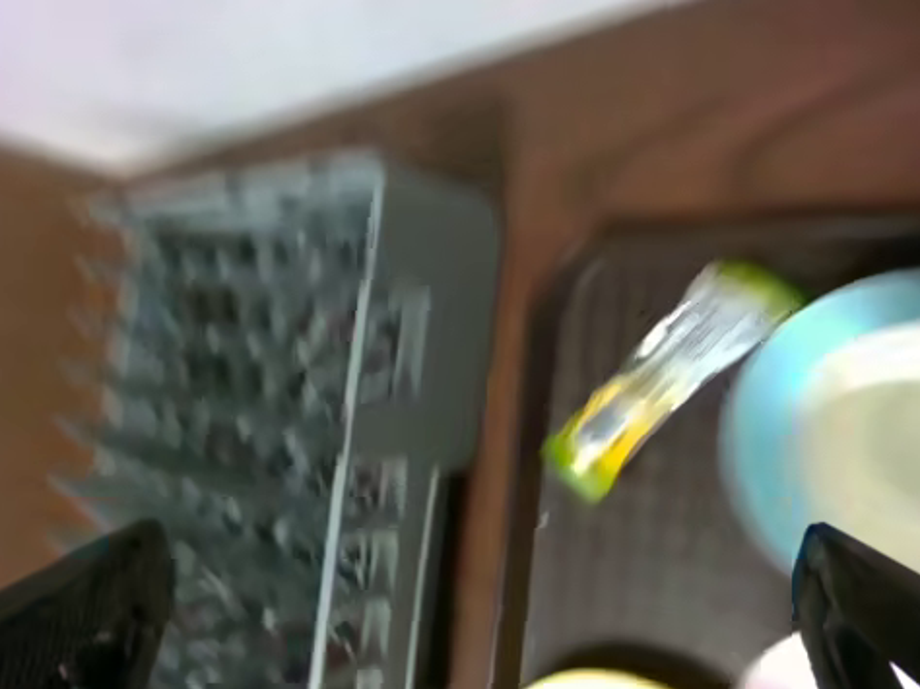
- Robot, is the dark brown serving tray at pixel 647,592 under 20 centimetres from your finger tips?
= No
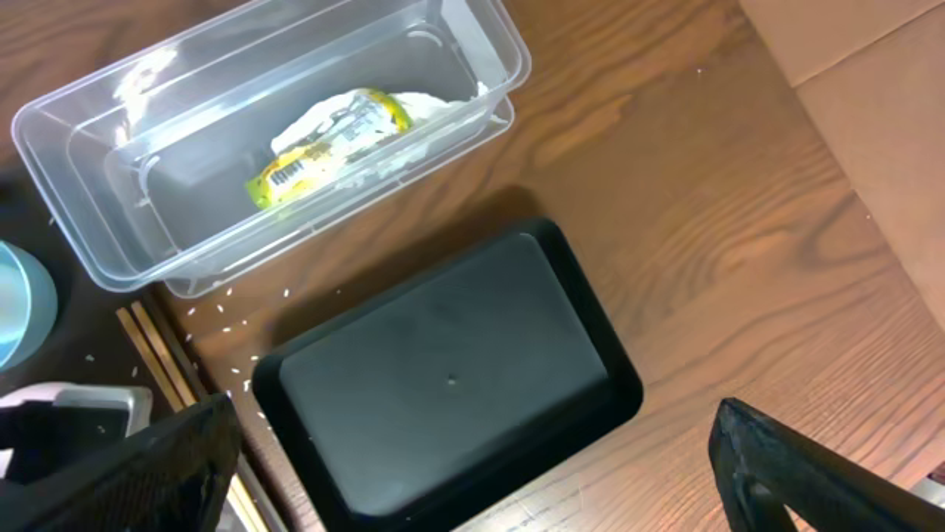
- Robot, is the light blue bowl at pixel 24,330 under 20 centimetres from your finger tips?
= No
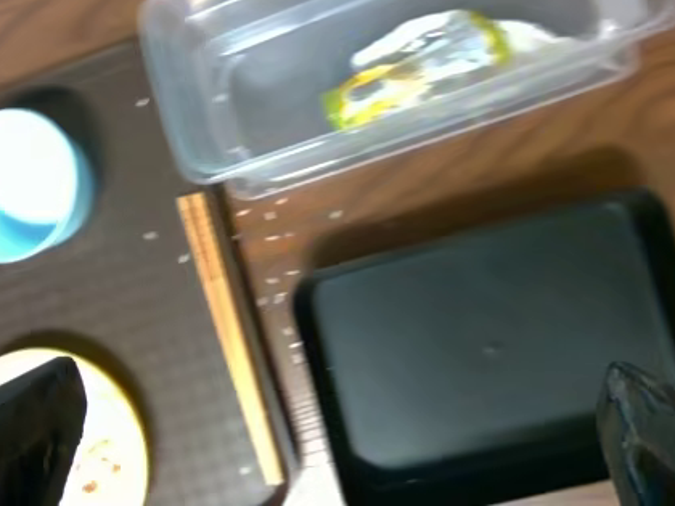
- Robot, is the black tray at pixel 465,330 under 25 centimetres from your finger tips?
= No
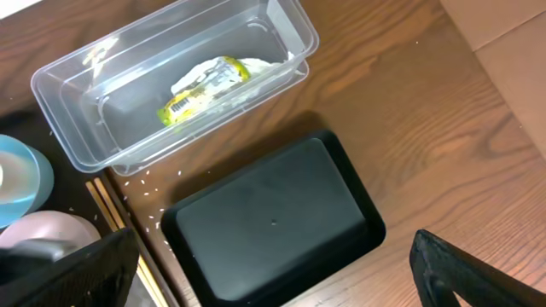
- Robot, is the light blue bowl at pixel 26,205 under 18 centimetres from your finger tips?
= No
